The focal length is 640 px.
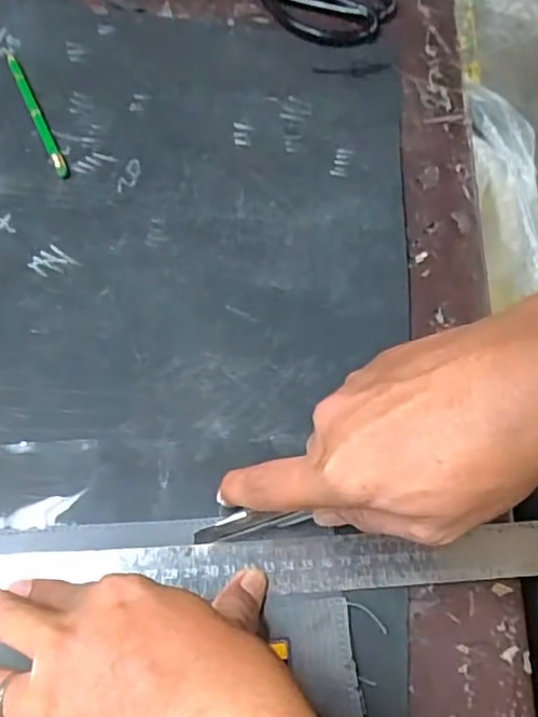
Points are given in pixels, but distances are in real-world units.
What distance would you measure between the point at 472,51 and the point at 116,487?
203.4 cm

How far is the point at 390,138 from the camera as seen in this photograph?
1.612 ft

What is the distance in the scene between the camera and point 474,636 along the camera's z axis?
322 millimetres

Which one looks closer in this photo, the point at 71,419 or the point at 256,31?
the point at 71,419

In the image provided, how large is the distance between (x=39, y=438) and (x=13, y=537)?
0.06 meters

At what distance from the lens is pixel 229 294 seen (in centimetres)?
40.8

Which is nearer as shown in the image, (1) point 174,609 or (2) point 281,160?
(1) point 174,609

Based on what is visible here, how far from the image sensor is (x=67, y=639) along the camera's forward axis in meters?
0.23

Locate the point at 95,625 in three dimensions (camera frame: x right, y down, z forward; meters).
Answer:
(-0.064, 0.098, 0.230)

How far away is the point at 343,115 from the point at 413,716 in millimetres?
410

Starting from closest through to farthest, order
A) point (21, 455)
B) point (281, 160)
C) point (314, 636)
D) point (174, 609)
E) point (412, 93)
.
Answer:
point (174, 609) → point (314, 636) → point (21, 455) → point (281, 160) → point (412, 93)

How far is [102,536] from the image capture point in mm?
325

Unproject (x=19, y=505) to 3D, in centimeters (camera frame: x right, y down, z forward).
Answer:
(-13.0, 7.7, 33.0)

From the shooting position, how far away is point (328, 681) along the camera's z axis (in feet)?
0.97

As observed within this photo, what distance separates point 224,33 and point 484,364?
1.397 ft

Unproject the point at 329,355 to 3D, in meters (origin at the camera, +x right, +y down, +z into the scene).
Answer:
(0.036, -0.001, 0.394)

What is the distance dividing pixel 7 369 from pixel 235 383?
0.13m

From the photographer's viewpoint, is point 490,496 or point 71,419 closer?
point 490,496

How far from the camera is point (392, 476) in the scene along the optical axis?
0.814 ft

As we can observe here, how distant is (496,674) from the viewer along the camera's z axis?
31.2cm

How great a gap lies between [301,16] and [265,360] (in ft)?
1.15

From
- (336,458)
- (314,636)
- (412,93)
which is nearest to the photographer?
(336,458)

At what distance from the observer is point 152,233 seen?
16.99 inches
